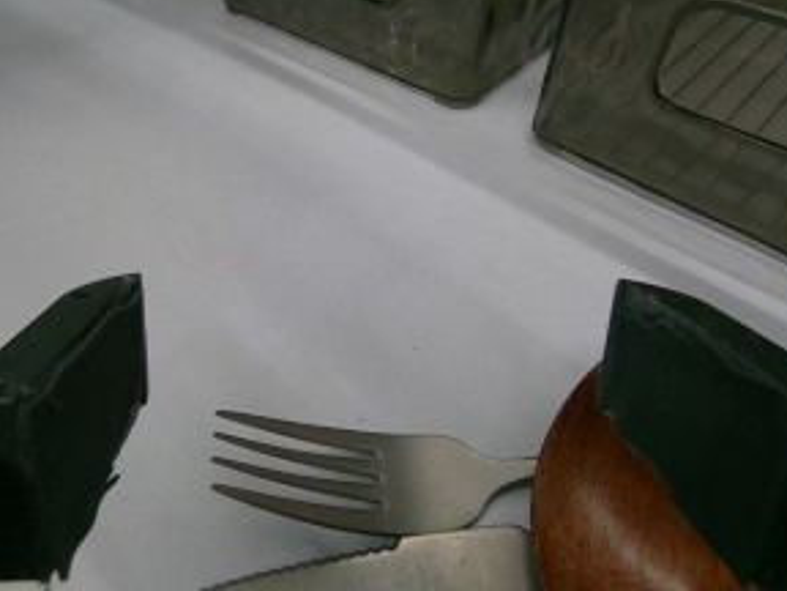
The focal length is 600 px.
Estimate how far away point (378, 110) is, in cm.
23.4
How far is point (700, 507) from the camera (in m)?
0.070
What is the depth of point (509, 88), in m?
0.236
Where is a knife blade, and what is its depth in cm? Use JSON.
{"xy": [476, 559], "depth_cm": 12.2}
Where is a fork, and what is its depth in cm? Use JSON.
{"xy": [424, 485], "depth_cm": 13.3}
